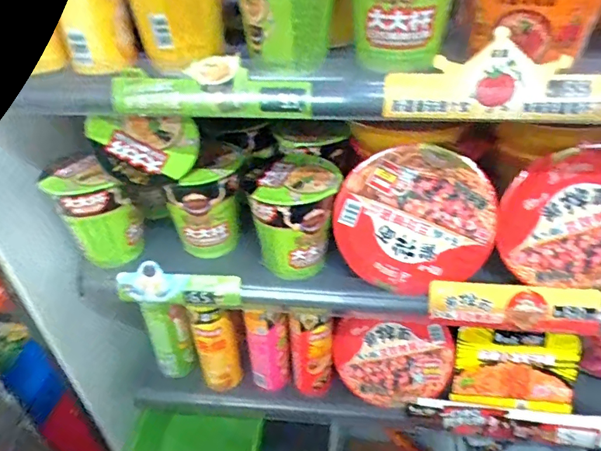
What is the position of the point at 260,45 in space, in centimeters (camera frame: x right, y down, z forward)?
(-3.7, -16.8, 42.8)

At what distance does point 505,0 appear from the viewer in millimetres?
398

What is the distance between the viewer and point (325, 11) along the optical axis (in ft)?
1.35

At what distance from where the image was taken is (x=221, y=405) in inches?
30.82

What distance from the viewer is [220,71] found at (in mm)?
434

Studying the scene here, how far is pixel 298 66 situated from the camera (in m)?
0.43

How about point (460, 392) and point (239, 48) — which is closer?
point (239, 48)

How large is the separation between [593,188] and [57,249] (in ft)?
2.38

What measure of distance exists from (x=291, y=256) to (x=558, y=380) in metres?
0.47

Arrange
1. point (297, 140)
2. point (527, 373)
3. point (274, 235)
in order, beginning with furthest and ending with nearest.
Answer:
point (527, 373) > point (297, 140) > point (274, 235)

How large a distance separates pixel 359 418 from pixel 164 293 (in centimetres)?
38.6

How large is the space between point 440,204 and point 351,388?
372 millimetres

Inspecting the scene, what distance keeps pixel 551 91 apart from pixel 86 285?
2.009 feet

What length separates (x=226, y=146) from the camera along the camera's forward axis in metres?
0.64

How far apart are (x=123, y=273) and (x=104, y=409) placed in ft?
0.99

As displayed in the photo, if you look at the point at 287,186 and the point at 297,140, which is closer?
the point at 287,186

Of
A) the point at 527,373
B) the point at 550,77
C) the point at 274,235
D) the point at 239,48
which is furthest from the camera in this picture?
the point at 527,373

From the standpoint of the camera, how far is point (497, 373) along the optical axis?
2.328 ft

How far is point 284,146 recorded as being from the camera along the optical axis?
65.4 centimetres

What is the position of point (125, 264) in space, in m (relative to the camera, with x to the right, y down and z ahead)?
(-0.244, 0.055, 0.638)

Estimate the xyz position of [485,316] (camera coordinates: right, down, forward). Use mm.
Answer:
(227, 113, 565)

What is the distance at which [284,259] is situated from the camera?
583mm

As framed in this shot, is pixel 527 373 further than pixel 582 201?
Yes
